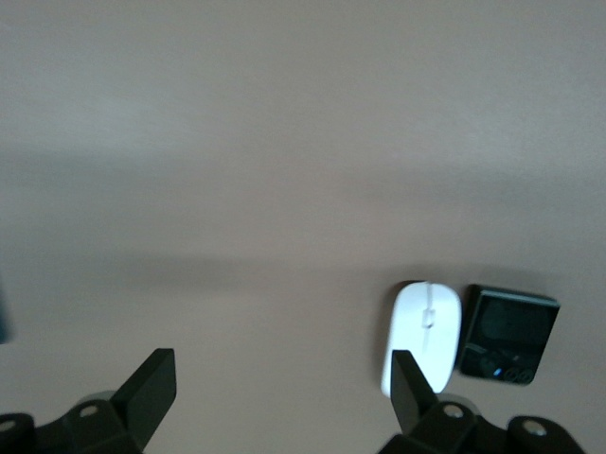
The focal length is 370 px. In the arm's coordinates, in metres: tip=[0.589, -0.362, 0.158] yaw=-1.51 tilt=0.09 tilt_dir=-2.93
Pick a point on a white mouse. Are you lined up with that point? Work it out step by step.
White mouse: at (426, 317)
Where the gripper would land: (291, 271)
Offset right in the picture ≈ 0.112 m
Offset up in the picture ≈ -0.037 m
Picture right, in the arm's axes = (cos(yaw), sin(yaw)) = (cos(-1.51), sin(-1.51)) = (0.061, -0.998)
Picture up, in the arm's axes = (-sin(yaw), cos(yaw)) = (0.998, 0.061)
Move = offset right × picture right + offset up × picture up = 0.112 × (0.061, -0.998) + (-0.037) × (0.998, 0.061) = (-0.030, -0.114) m
New position = tip + move = (0.589, -0.362) + (-0.030, -0.114) = (0.559, -0.476) m
Distance to move = √((-0.030)² + (-0.114)²) = 0.118 m
Lined up (within 0.02 m)? 0.118 ≥ 0.02, so no
